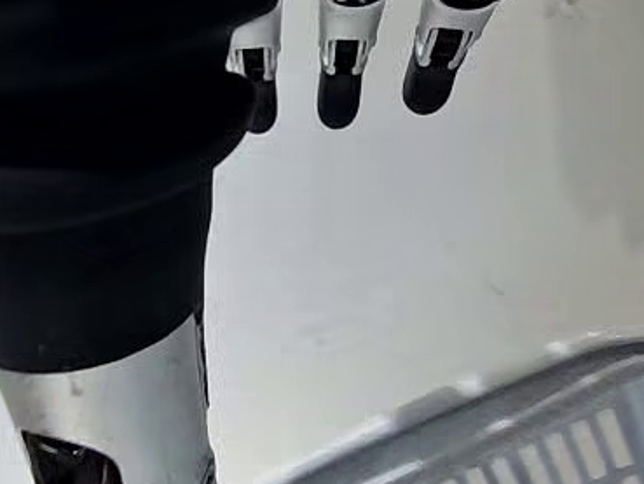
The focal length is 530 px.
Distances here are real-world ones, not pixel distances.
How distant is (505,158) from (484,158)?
28 millimetres

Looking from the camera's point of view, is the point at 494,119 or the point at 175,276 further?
the point at 494,119

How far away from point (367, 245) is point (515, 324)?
0.711 feet

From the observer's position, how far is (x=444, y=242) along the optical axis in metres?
0.659

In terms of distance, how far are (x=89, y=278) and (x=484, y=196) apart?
0.654 meters

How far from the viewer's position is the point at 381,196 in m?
0.637

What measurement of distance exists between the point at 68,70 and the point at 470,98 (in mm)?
669

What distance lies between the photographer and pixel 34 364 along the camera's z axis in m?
0.067

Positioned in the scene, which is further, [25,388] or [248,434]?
[248,434]

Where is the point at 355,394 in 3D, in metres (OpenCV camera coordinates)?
(0.037, 0.177, 0.624)

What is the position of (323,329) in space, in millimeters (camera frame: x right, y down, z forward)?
(0, 101, 615)

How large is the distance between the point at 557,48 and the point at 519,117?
101 millimetres

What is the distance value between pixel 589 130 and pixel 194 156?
0.746 metres

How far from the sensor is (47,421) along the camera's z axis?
7.3 cm

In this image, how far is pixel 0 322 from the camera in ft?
0.207

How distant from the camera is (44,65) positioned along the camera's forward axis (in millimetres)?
47

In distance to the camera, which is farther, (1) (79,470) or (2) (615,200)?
(2) (615,200)

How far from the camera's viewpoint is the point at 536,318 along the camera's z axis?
692mm

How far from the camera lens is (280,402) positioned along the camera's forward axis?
0.597 m

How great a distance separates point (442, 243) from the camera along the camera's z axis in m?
0.659

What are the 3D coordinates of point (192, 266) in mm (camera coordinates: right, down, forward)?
(-19, 4, 74)
